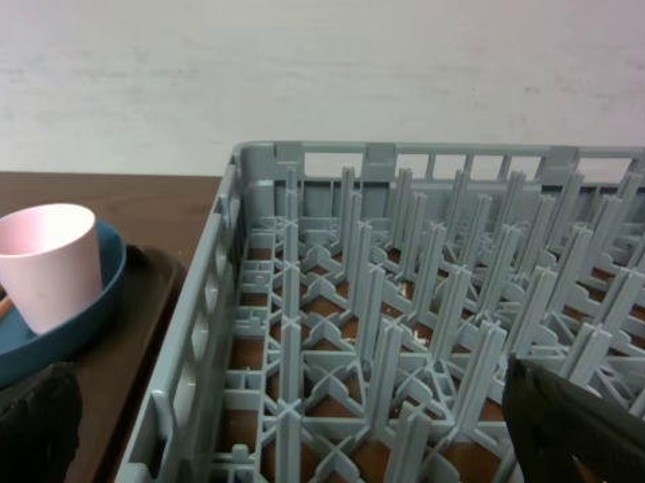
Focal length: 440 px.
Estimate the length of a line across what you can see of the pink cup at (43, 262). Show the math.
Physical size: about 7.0 cm
Edge pixels: (4, 287), (96, 231)
Size in pixels = sqrt((96 - 4)^2 + (287 - 231)^2) = 108 px
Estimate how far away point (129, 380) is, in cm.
29.7
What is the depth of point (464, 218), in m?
0.438
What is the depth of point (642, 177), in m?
0.417
